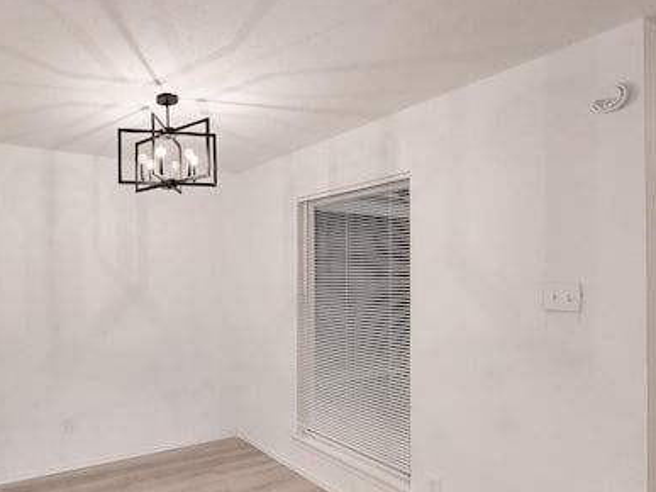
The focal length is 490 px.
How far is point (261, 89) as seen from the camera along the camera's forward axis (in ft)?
8.71

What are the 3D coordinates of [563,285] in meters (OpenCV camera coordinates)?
(1.01, 0.18, 2.31)

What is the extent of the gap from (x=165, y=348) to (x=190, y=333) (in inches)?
10.8

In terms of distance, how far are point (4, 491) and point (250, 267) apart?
2557 mm

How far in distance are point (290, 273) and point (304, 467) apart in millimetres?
1517

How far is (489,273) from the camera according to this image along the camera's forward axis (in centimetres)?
261

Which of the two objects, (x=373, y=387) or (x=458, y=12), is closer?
(x=458, y=12)

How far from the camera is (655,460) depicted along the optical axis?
2074mm

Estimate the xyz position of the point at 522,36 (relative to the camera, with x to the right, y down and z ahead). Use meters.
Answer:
(0.79, -0.87, 2.23)

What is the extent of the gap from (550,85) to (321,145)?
1.66 meters

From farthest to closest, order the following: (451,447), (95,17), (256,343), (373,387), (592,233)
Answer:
(256,343) → (373,387) → (451,447) → (592,233) → (95,17)

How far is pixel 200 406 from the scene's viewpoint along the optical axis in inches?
171

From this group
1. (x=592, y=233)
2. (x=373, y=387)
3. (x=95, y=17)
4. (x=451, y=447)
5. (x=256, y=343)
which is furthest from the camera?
(x=256, y=343)

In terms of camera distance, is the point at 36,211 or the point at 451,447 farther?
the point at 36,211

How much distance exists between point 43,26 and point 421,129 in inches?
79.1

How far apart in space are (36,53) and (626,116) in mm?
2500

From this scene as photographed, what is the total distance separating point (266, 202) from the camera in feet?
13.9

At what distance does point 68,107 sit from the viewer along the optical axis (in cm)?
277

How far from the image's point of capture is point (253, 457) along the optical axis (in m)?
4.05

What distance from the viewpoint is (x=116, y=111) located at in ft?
9.39

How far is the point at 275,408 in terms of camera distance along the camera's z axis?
161 inches

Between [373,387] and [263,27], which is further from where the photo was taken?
[373,387]

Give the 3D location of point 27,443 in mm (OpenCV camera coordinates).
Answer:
(-2318, 1526, 3436)
